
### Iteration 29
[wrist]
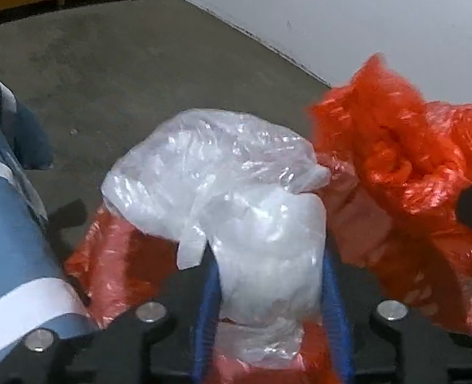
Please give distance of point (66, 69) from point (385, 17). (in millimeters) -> 1198 millimetres
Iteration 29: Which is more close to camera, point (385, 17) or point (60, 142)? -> point (60, 142)

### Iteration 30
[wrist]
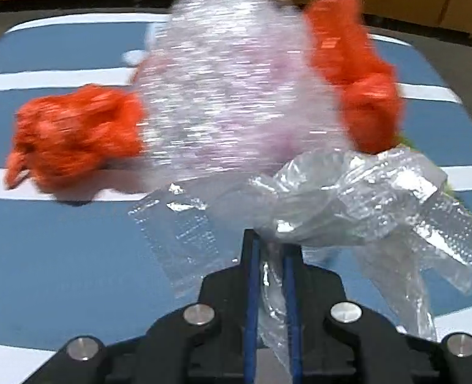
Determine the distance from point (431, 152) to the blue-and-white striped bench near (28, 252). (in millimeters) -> 334 millimetres
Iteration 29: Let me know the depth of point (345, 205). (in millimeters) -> 352 millimetres
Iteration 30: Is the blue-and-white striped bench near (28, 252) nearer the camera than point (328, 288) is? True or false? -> false
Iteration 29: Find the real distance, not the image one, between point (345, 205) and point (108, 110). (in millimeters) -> 959 millimetres
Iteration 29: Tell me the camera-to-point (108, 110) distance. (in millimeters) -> 1120 millimetres
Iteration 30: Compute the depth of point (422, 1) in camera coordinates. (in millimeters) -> 1546 millimetres
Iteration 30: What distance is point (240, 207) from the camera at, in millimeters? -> 111 millimetres
